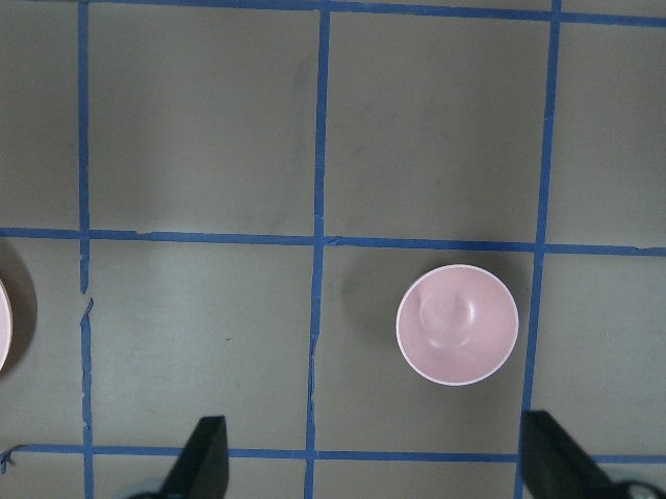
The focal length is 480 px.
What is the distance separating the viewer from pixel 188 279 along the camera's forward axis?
511 mm

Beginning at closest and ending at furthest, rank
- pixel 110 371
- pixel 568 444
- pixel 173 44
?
pixel 568 444
pixel 173 44
pixel 110 371

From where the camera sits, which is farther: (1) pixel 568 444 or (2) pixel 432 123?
(2) pixel 432 123

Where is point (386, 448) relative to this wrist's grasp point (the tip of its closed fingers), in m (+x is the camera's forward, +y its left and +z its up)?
(0.378, -0.046, -0.163)

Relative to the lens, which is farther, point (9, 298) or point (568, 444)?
point (9, 298)

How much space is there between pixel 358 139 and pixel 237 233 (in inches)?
6.26

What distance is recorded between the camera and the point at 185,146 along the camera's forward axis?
0.50m

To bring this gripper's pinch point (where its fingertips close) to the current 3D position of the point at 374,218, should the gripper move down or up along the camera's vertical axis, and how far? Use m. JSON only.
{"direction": "up", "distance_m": 0.092}

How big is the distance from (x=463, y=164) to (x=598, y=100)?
155 mm

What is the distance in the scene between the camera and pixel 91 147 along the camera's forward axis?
494 mm

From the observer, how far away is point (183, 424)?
52.9cm

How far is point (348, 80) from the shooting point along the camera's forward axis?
1.616 ft

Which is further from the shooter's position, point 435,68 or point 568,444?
point 435,68

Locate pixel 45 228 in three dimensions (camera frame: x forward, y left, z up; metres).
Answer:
(0.502, 0.301, 0.024)

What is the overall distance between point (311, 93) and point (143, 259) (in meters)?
0.25

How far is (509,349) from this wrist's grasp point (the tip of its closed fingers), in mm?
352

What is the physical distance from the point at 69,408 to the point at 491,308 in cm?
46.4

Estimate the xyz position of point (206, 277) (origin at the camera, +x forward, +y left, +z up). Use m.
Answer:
(0.511, 0.135, -0.027)

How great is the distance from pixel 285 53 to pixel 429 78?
14.8 cm

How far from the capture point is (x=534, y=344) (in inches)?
20.86

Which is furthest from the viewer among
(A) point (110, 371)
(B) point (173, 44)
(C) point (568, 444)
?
(A) point (110, 371)

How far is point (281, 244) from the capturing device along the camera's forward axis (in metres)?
0.51

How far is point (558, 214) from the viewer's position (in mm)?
513

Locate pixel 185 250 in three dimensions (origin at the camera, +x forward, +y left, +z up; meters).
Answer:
(0.508, 0.156, 0.001)

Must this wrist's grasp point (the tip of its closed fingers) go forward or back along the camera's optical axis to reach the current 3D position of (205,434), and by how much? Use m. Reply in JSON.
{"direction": "back", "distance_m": 0.027}

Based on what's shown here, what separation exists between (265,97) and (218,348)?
0.27 meters

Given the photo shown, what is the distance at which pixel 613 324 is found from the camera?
52.8 cm
